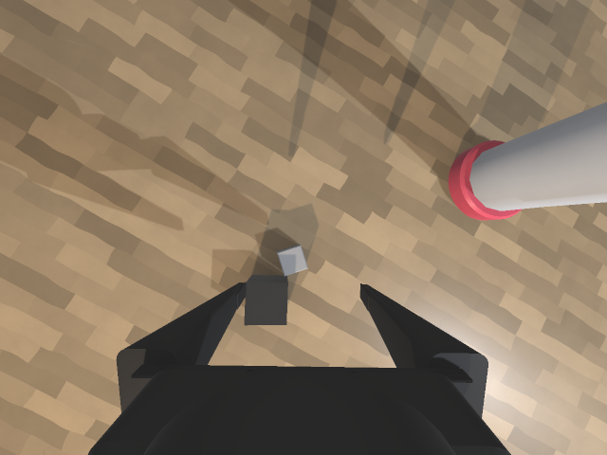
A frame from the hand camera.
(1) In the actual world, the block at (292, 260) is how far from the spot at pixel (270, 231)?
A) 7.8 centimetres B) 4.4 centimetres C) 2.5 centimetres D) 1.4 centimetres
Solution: B)
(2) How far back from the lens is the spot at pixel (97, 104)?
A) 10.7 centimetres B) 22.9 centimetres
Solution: B)
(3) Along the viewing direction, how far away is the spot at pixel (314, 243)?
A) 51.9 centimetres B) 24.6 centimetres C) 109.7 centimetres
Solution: B)
